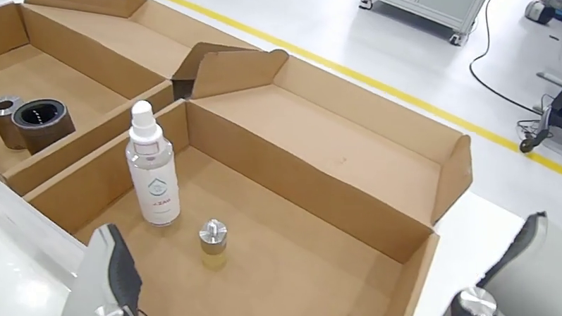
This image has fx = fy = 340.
Coming at the cylinder located at (1,120) from the same side as the bottle located at (152,175): is that the left or right in the camera image? -> right
Suppose each object is pasted where the other one was. Is the cylinder located at (1,120) now to the right or left of the bottle located at (152,175)? -> right
If the items were listed from top to bottom as they appear in the image, would the bottle located at (152,175) come before the cylinder located at (1,120)? -> no
